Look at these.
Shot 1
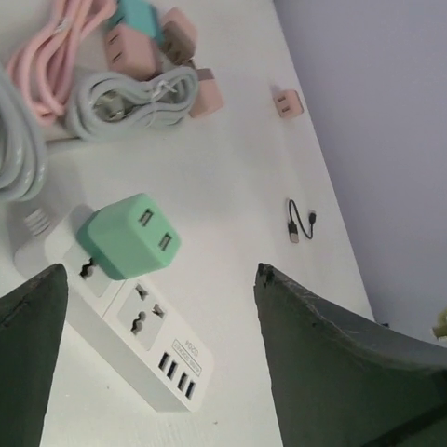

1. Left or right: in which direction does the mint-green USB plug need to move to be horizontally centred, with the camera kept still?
right
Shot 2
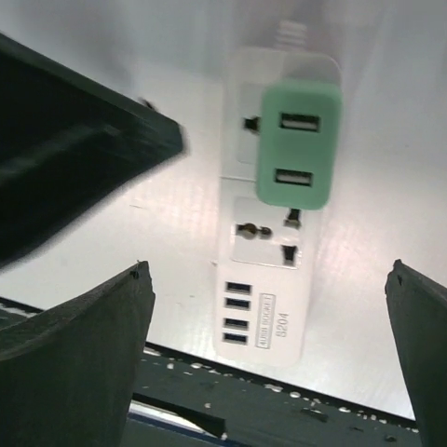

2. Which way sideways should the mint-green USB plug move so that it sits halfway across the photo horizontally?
left
